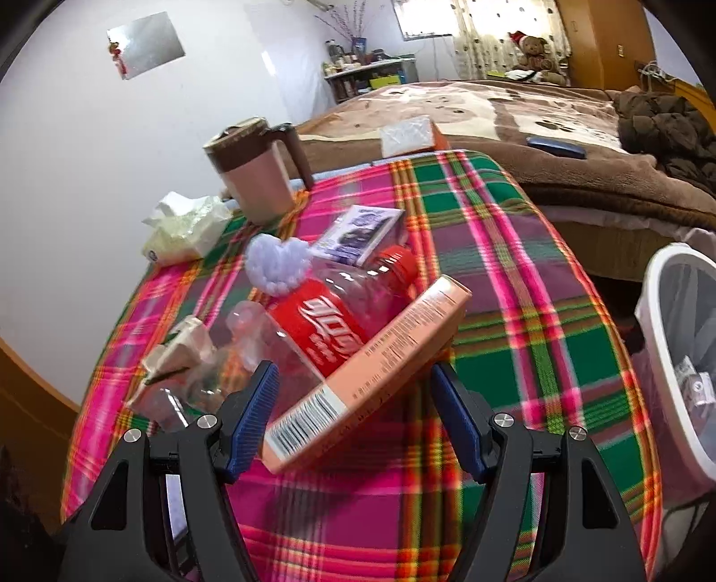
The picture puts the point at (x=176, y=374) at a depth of 6.6 inches.
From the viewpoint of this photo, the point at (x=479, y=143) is 18.1 inches away.
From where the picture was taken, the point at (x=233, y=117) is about 48.0 inches away.
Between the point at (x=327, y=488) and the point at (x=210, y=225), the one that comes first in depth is the point at (x=327, y=488).
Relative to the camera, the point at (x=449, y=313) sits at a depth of 4.5 inches.
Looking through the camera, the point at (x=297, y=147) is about 10.9 inches away.
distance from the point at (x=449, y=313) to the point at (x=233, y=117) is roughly 65.6 inches
